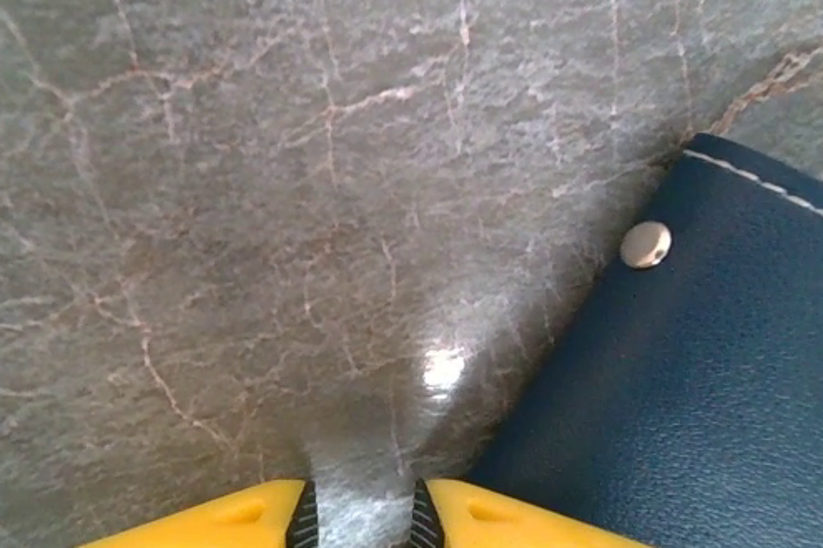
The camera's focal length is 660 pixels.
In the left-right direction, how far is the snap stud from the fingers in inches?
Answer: Right: 1.5 inches.
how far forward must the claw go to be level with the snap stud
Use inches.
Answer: Roughly 0.5 inches.
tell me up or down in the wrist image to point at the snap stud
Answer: Up.
